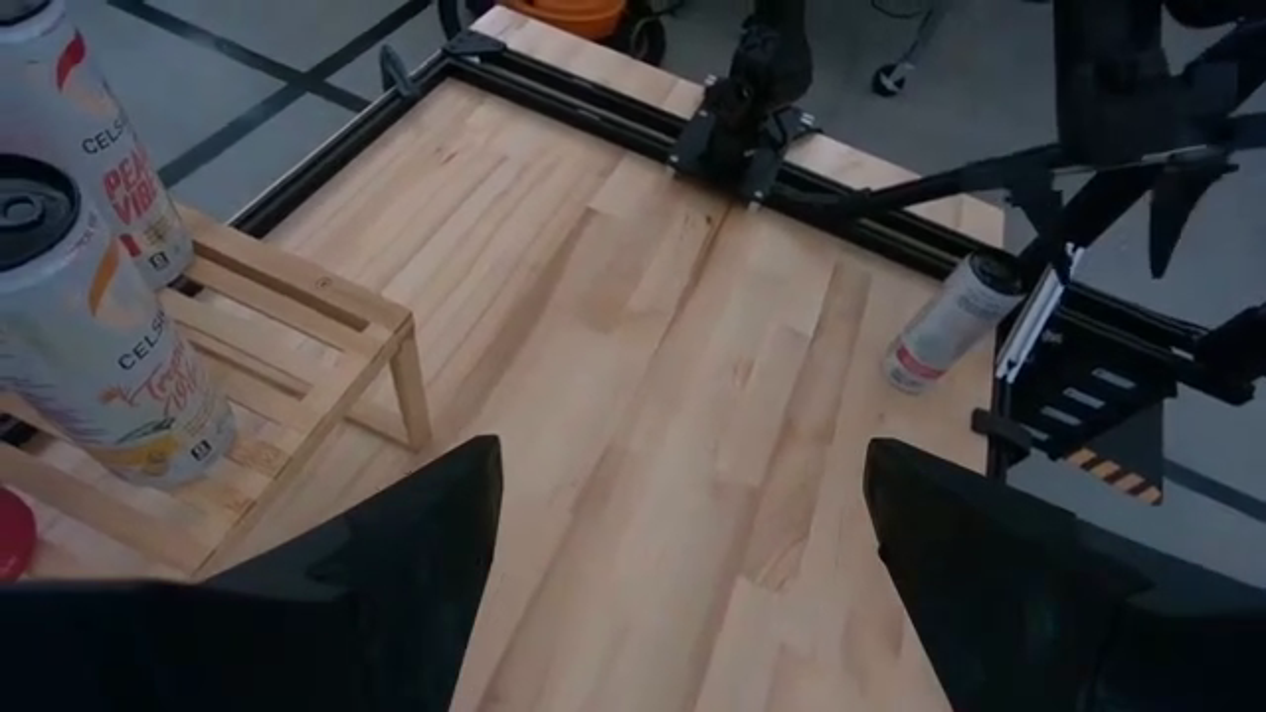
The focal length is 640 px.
The white canned beverage at x=103, y=366 is the destination. Which way should the can at x=982, y=289 be pushed: left or right?
left
Would you say the can at x=982, y=289 is farther from the viewer than the white canned beverage at x=103, y=366, or closer to the viewer?
farther
Considering only width, is the can at x=982, y=289 narrow enough to pass between fingers opened to 31 mm? (yes/no)
no
